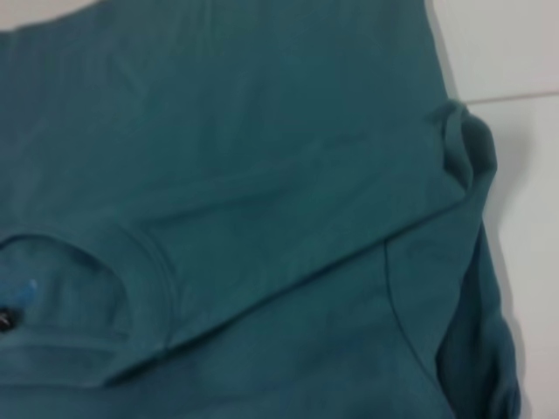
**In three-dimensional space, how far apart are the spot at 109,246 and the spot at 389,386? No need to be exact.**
~18 cm

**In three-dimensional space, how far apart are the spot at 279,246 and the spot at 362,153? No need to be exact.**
~7 cm

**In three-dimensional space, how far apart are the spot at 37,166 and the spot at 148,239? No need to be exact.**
~13 cm

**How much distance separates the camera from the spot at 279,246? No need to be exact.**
It's 28 cm away.

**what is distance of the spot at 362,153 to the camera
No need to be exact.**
Maybe 30 cm.

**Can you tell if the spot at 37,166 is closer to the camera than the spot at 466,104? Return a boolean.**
False

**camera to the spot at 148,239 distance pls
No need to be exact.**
The camera is 31 cm from the spot at 148,239.

